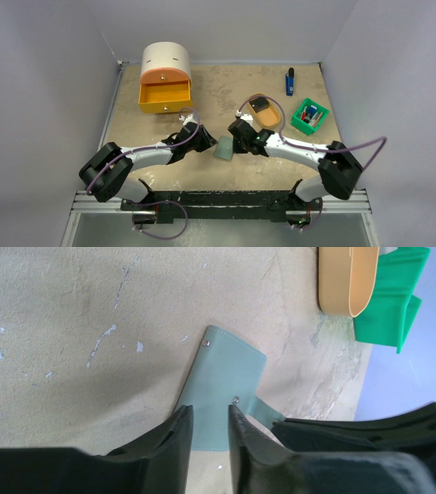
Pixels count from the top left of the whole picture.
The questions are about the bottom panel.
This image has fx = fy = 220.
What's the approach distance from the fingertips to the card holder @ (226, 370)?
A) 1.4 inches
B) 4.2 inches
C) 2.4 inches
C

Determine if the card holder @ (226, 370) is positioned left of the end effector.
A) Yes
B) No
B

